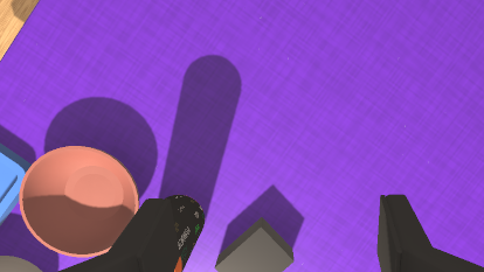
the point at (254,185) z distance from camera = 0.488 m
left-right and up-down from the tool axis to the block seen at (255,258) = 0.042 m left and 0.217 m down
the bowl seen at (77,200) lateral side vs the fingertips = left
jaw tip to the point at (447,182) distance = 0.400 m
